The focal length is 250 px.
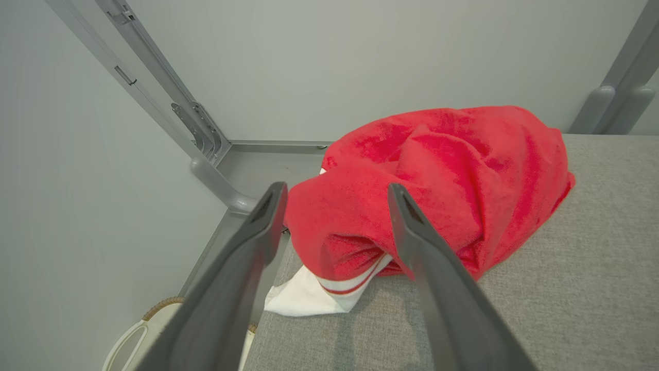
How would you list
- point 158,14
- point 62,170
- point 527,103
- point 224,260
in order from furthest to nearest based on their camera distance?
1. point 158,14
2. point 527,103
3. point 62,170
4. point 224,260

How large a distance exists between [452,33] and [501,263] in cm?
41.9

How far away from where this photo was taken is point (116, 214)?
0.410 meters

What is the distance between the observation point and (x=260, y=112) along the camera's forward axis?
718 mm

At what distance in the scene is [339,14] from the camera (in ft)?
1.534

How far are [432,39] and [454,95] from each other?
0.418 feet

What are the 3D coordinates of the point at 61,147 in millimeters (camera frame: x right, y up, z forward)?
(-377, 42, 338)

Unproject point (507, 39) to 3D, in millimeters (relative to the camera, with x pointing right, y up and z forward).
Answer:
(311, 238, 424)

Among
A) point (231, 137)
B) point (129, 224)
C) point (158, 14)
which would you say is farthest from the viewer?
point (231, 137)

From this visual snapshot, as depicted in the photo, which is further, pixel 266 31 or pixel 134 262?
pixel 266 31

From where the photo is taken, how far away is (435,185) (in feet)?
0.498

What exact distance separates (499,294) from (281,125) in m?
0.662

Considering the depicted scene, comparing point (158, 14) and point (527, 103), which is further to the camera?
point (158, 14)

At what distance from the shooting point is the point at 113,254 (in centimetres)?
40.8

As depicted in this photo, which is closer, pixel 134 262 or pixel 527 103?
pixel 134 262

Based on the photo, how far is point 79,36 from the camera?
34.5 centimetres

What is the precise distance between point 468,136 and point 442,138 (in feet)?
0.106

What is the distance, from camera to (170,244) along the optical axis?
507 millimetres

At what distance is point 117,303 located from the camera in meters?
0.417

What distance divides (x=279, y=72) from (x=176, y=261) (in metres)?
0.479

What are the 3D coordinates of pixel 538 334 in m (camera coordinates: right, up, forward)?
(0.133, -0.100, 0.152)

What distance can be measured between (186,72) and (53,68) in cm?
37.7

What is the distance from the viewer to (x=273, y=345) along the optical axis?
0.205 m
